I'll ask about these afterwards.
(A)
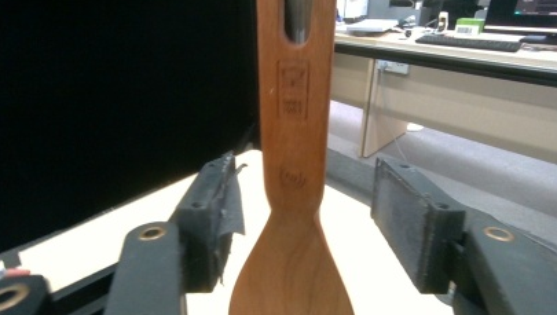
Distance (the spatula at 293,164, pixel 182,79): 96.4 cm
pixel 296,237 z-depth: 10.1 cm
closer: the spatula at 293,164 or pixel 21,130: the spatula at 293,164
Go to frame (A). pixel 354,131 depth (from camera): 228.9 cm
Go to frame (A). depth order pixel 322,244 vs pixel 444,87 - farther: pixel 444,87
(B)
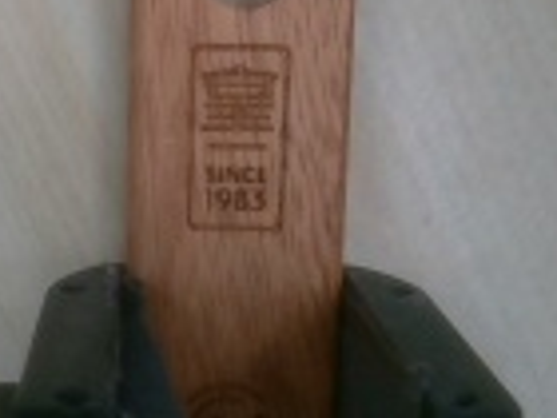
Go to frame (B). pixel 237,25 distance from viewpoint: 8.7 cm
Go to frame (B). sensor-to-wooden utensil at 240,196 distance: 8.9 cm
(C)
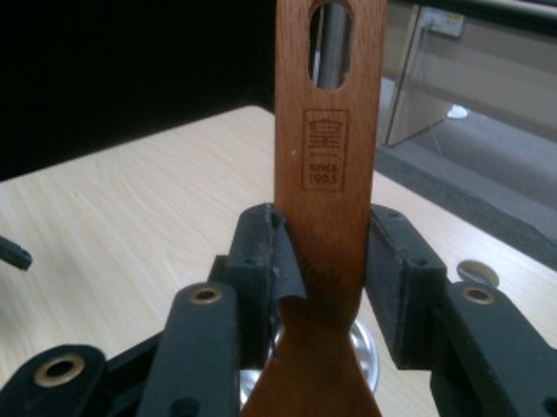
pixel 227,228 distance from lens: 50.6 cm
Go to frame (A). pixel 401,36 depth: 163.1 cm
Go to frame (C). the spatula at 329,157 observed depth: 9.4 cm
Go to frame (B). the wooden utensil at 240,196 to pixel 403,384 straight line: 2.5 cm
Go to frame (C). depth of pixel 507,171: 180.7 cm
